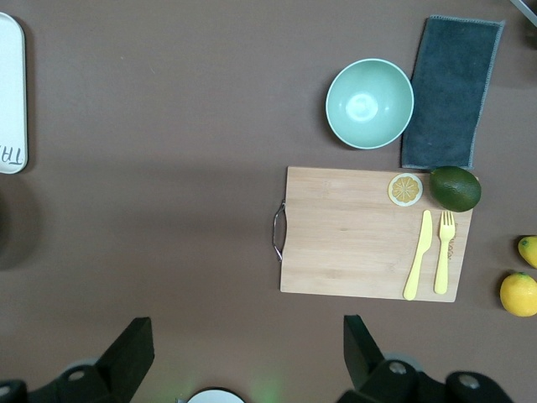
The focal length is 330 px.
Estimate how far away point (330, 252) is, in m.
0.592
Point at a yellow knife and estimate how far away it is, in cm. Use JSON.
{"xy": [425, 234], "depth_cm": 57.7}
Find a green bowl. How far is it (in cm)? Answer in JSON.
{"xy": [370, 98], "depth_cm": 53.4}
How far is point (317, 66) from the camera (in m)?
0.534
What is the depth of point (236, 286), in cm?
62.2
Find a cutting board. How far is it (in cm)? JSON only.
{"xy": [351, 241], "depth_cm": 58.6}
